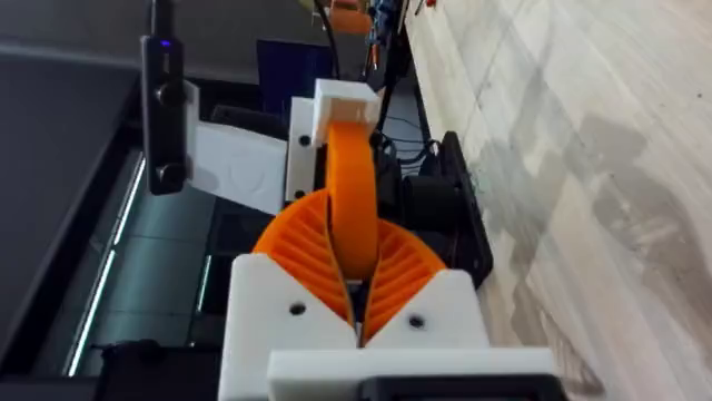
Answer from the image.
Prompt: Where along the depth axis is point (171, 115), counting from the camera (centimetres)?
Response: 31.4

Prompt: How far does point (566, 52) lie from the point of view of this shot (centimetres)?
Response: 30.6

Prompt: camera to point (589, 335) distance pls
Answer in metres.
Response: 0.255

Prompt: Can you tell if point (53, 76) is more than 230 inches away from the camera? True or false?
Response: false

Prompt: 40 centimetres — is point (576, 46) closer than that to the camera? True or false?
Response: true

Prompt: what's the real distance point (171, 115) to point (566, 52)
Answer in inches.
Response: 12.0

